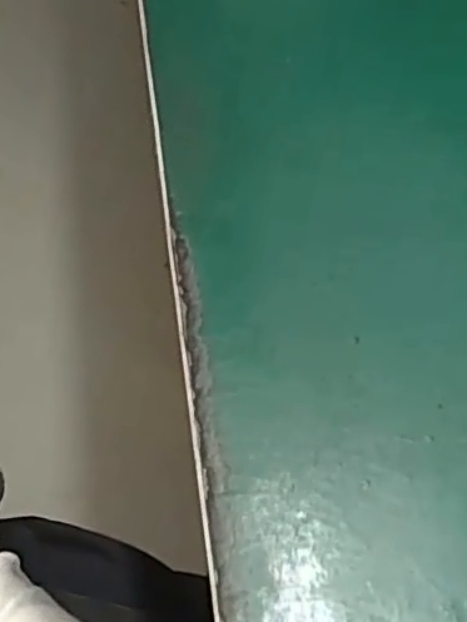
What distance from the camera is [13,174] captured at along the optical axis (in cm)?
201.1

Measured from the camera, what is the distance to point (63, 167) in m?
2.141

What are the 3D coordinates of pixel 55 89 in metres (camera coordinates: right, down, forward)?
(-0.518, -0.636, 2.219)

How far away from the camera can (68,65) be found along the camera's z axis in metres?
2.162

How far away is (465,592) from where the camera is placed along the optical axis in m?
0.191

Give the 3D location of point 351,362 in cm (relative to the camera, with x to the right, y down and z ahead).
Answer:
(12.8, 5.8, 79.5)

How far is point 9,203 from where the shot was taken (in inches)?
75.48

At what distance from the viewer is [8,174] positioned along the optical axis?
196.7 centimetres

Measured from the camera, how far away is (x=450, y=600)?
0.190 m

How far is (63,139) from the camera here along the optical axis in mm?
2251

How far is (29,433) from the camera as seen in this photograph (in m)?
1.871
